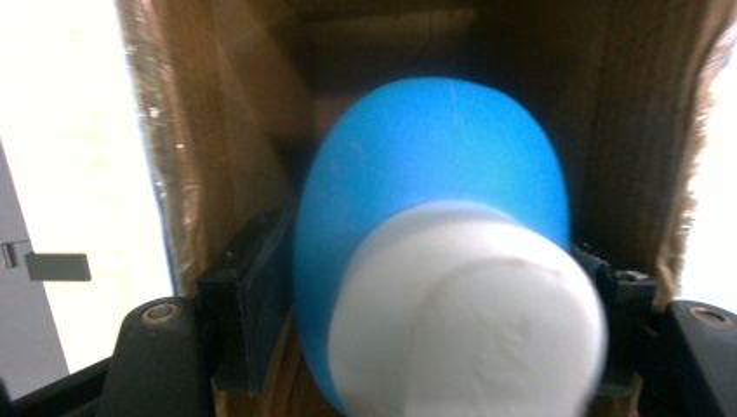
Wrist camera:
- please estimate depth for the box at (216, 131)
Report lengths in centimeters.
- 8.4 centimeters
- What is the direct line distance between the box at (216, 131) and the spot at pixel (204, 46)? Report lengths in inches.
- 0.7 inches
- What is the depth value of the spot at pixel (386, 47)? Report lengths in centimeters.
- 21.3 centimeters
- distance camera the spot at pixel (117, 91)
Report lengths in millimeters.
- 229 millimeters
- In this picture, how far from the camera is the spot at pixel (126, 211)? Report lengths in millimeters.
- 251 millimeters
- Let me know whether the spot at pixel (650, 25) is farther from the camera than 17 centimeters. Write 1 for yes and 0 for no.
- 0
